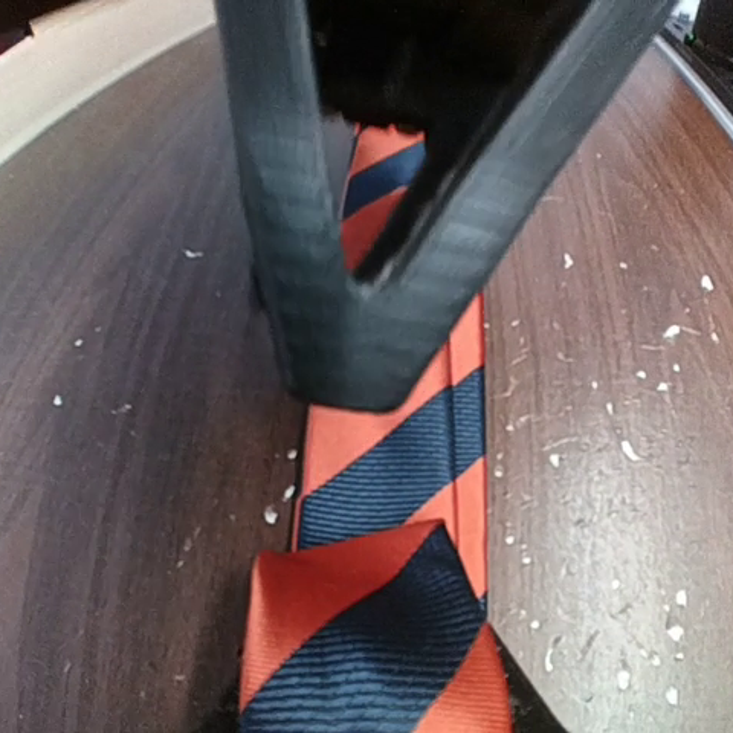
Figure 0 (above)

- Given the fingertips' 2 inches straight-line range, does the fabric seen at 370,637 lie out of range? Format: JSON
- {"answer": false}
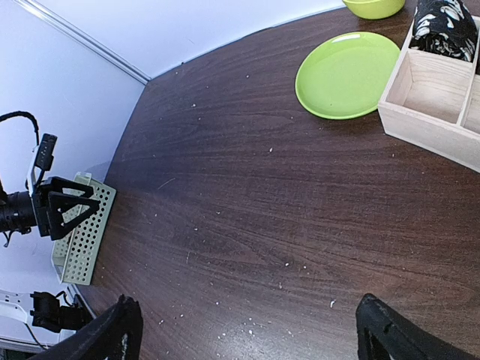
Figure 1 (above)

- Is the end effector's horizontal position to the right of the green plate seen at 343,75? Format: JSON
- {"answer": false}
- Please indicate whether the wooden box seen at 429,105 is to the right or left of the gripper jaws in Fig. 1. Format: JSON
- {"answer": "right"}
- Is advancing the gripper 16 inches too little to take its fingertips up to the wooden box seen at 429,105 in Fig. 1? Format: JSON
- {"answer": false}
